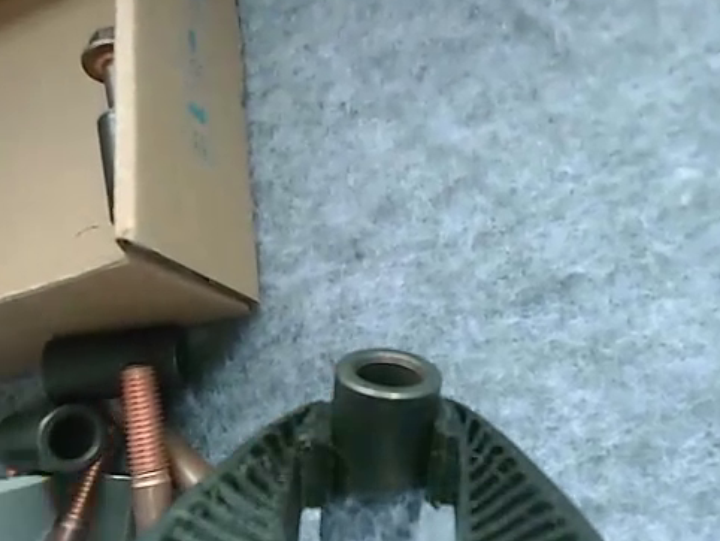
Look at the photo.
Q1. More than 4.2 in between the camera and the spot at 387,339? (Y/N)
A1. Y.

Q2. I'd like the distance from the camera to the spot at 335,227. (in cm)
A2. 19 cm.

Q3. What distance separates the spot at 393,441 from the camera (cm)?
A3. 11 cm.

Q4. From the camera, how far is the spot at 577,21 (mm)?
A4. 176 mm.

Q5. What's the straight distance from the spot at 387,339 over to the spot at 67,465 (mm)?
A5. 86 mm.

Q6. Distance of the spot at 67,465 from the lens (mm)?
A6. 175 mm.

